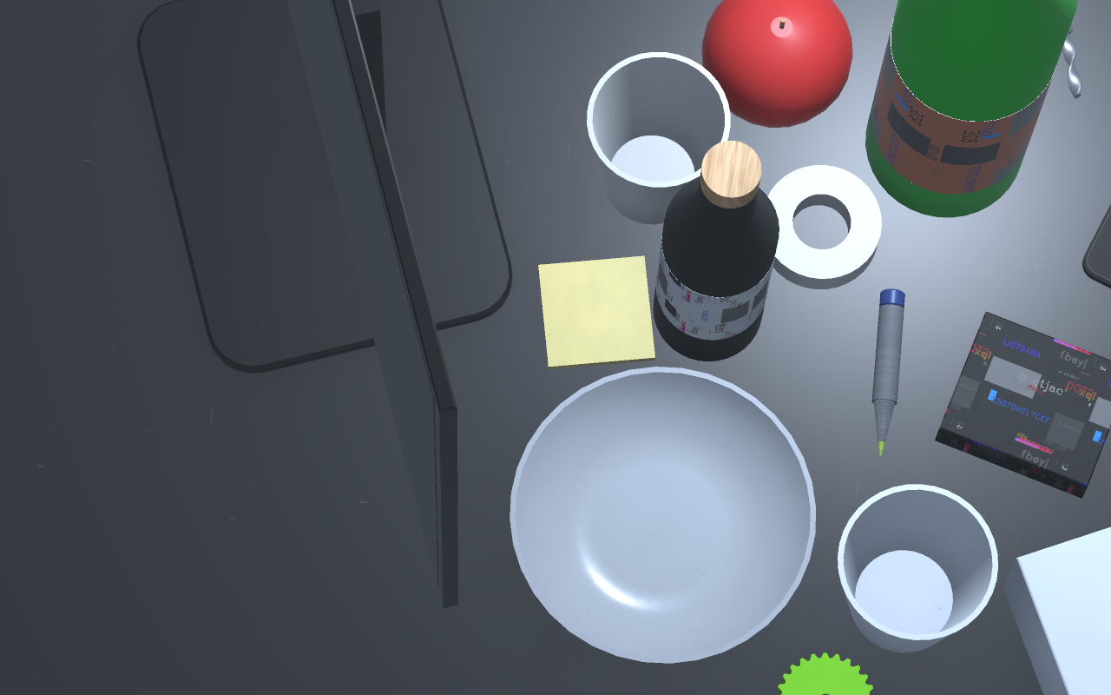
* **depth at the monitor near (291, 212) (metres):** 2.47
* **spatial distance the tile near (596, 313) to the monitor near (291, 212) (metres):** 0.18
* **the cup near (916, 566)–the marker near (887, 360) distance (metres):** 0.11
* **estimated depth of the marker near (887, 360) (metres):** 2.44
